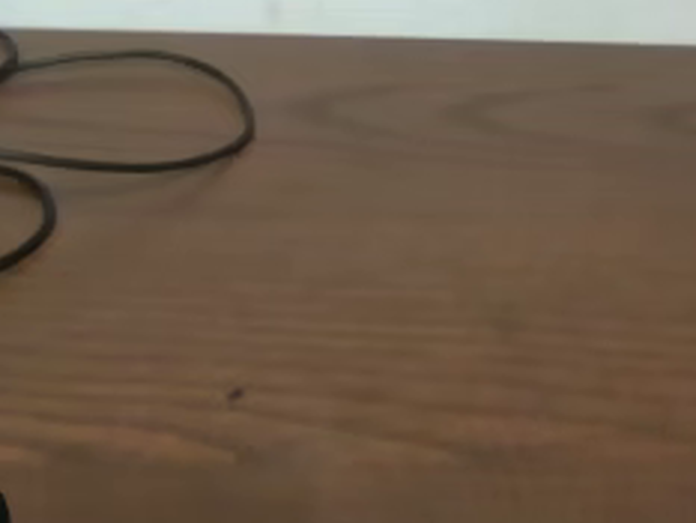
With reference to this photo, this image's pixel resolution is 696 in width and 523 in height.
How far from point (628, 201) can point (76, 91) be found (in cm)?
30.4

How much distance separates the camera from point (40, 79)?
0.56 metres

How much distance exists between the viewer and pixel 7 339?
0.38m

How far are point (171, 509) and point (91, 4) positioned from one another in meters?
0.39

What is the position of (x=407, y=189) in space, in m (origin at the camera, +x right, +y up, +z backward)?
(0.029, 0.034, -0.461)

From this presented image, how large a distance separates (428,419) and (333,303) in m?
0.07

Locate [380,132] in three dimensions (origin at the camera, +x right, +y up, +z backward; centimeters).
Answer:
(1.8, 6.8, -50.8)

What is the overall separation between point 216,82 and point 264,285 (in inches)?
7.51

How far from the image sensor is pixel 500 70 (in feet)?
1.87

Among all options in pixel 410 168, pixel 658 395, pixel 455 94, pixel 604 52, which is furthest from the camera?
pixel 604 52

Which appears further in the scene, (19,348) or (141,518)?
(19,348)

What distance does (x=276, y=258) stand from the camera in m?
0.42

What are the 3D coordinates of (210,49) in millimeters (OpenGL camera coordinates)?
(-81, 128, -590)

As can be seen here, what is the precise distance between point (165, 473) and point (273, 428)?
3.8 centimetres

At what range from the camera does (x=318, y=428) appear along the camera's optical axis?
0.34 metres

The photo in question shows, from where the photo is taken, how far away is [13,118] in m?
0.52

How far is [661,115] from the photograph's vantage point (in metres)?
0.52

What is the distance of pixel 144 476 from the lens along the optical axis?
0.32 m

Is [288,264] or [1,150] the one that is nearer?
[288,264]

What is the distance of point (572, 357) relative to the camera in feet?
1.20

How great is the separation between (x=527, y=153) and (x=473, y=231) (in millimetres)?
79

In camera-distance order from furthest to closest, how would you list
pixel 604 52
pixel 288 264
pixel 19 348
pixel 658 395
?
1. pixel 604 52
2. pixel 288 264
3. pixel 19 348
4. pixel 658 395

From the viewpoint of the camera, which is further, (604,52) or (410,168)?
(604,52)
